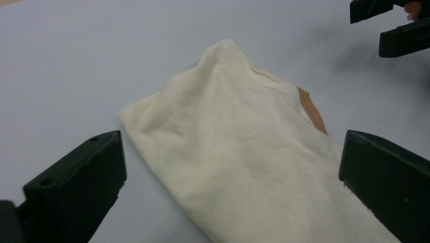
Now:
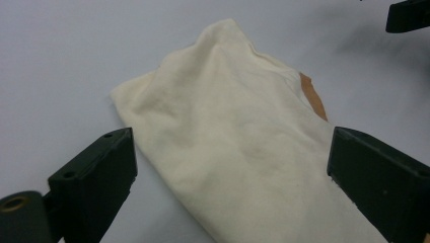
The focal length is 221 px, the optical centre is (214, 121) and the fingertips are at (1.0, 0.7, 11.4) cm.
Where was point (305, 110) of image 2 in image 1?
[305, 125]
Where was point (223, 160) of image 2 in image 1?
[229, 175]
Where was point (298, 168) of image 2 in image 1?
[301, 181]
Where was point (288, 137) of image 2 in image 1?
[290, 151]
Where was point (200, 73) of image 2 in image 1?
[203, 92]
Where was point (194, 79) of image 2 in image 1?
[198, 98]
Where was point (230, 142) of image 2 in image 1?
[235, 158]
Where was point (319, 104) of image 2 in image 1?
[318, 118]
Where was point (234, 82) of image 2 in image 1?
[236, 100]
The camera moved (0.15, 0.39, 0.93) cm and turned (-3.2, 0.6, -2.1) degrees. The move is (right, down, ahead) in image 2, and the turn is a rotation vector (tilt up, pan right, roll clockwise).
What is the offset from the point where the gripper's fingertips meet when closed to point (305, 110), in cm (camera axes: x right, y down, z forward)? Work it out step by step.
Same point in image 1: (305, 125)
Lens distortion: small
With the camera's turn undone = (305, 125) rotated by (3.2, -0.6, 2.1) degrees = (302, 116)
Parallax in y = 116 - 110 = 6 px, too small to triangulate
Depth ≈ 17.0 cm
Right of the camera = (x - centre x) · depth / focal length = (305 - 214) · 17.0 / 221 = 7.0 cm
Down from the camera = (y - centre y) · depth / focal length = (110 - 121) · 17.0 / 221 = -0.8 cm
From the fingertips = (right, down, depth) - fingertips = (7.0, -0.8, 17.0) - (1.0, 0.7, 11.4) = (6.0, -1.5, 5.6) cm
Would the fingertips close on that exact spot? no
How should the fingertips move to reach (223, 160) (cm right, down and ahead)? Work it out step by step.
Same point in image 1: (229, 175)
Lens distortion: small
With the camera's turn undone = (229, 175) rotated by (3.2, -0.6, 2.1) degrees = (225, 163)
Parallax in y = 163 - 160 = 3 px, too small to triangulate
Depth ≈ 15.9 cm
Right of the camera = (x - centre x) · depth / focal length = (223 - 214) · 15.9 / 221 = 0.6 cm
Down from the camera = (y - centre y) · depth / focal length = (160 - 121) · 15.9 / 221 = 2.8 cm
From the fingertips = (right, down, depth) - fingertips = (0.6, 2.8, 15.9) - (1.0, 0.7, 11.4) = (-0.4, 2.1, 4.5) cm
Would the fingertips close on that exact spot? no
